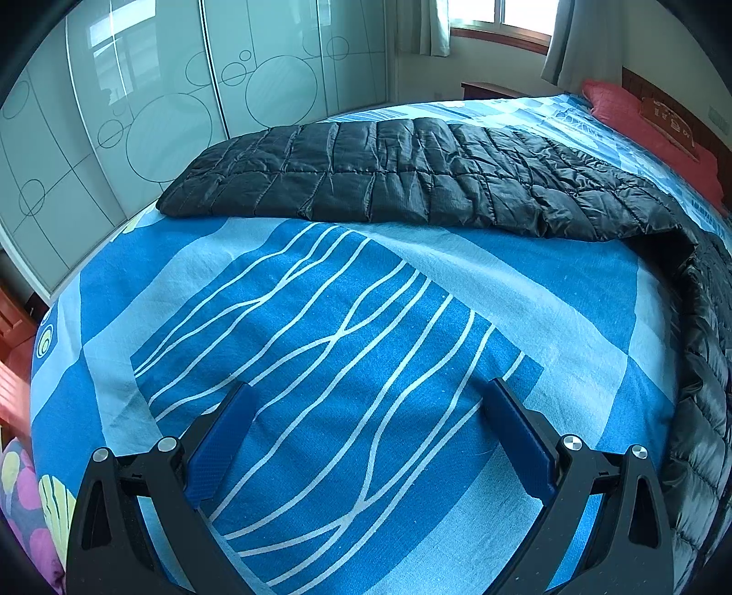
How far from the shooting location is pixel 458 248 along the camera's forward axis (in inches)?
5.73

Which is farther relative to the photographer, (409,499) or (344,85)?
(344,85)

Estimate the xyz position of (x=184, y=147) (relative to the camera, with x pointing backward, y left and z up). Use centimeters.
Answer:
(-109.2, 101.4, 86.9)

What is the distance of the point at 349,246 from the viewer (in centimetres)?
14.6

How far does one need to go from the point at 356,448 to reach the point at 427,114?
17.13 inches

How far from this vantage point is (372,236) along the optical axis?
15.0 cm

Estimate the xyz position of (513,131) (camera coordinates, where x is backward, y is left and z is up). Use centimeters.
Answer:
(-26.2, -17.7, 21.6)

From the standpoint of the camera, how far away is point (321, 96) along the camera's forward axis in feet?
4.744

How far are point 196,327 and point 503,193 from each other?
200 millimetres

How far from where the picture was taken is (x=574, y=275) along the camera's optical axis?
0.431 ft

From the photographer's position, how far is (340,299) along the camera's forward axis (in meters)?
0.129

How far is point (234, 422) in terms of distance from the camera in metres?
0.086

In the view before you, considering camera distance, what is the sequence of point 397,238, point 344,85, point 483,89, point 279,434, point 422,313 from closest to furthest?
point 279,434 < point 422,313 < point 397,238 < point 483,89 < point 344,85

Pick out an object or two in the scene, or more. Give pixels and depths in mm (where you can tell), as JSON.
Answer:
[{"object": "blue patterned sheet", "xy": [320, 320], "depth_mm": 122}, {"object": "spotted cloth", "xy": [23, 494]}, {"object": "black quilted jacket", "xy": [411, 174], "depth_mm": 176}, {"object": "red pillow", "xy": [641, 119]}]

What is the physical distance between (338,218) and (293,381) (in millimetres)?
102

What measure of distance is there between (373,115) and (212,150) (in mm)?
221

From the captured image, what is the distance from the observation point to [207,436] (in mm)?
69

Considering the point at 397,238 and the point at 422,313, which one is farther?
the point at 397,238
